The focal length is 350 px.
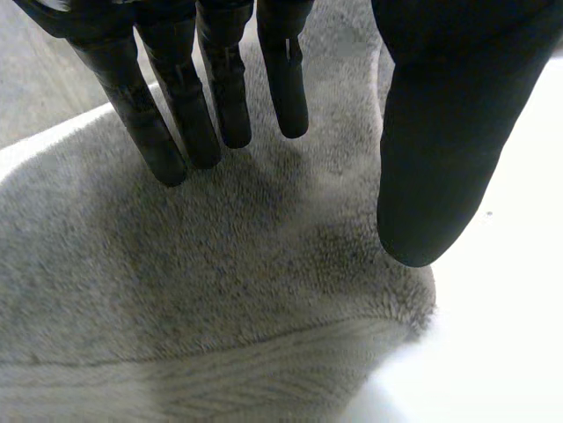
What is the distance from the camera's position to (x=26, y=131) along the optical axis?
0.578 meters

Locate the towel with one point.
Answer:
(219, 290)

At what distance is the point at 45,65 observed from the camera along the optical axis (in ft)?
1.867

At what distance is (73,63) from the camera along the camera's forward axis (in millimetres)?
593
